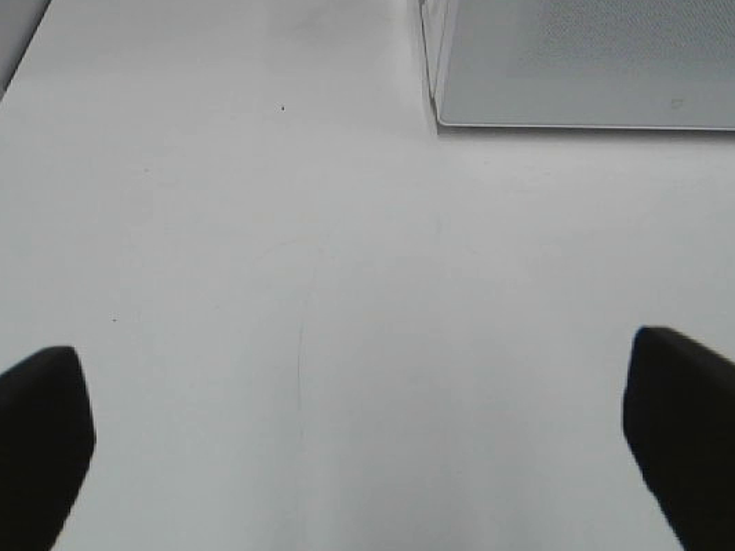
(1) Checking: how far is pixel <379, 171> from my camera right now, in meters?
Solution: approx. 0.514 meters
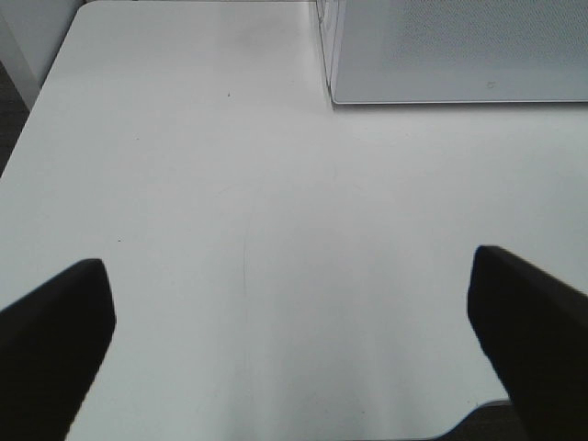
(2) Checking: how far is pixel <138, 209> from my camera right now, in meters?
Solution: approx. 0.452 meters
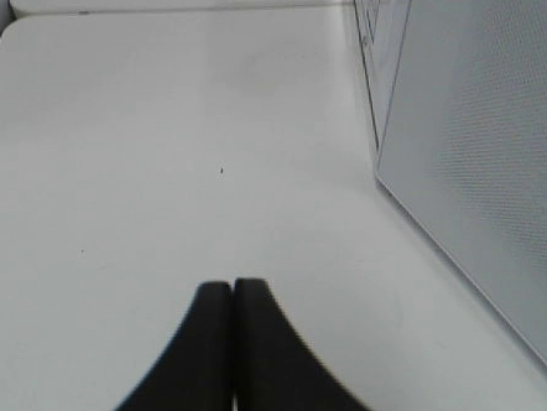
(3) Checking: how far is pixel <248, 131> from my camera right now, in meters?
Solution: approx. 0.502 meters
